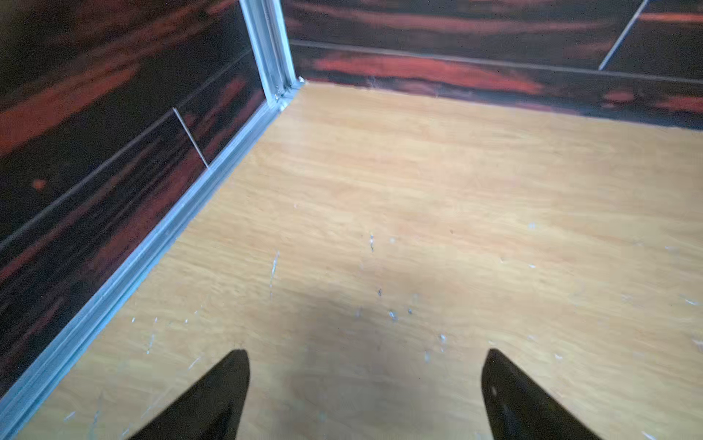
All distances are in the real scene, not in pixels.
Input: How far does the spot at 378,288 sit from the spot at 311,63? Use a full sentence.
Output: The distance of the spot at 311,63 from the spot at 378,288 is about 357 mm.
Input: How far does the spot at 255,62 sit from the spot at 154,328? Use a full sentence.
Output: The distance of the spot at 154,328 from the spot at 255,62 is about 349 mm.
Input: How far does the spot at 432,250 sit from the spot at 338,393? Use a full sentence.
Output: The distance of the spot at 338,393 from the spot at 432,250 is about 124 mm.
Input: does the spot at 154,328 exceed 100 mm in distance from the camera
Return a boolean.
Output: true
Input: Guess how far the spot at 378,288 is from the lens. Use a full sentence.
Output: By my estimate, the spot at 378,288 is 193 mm from the camera.
